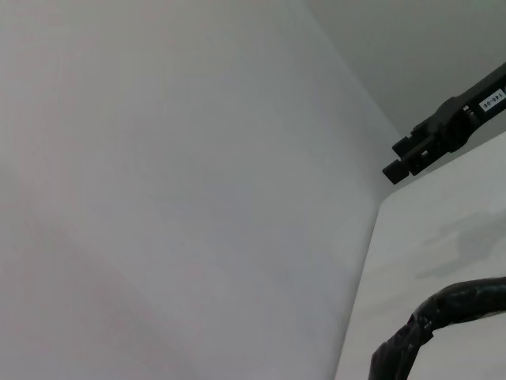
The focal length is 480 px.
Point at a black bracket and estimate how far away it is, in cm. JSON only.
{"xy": [441, 134], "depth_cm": 48.7}
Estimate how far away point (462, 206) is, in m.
0.61
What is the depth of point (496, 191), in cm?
58.4
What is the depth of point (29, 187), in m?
0.35
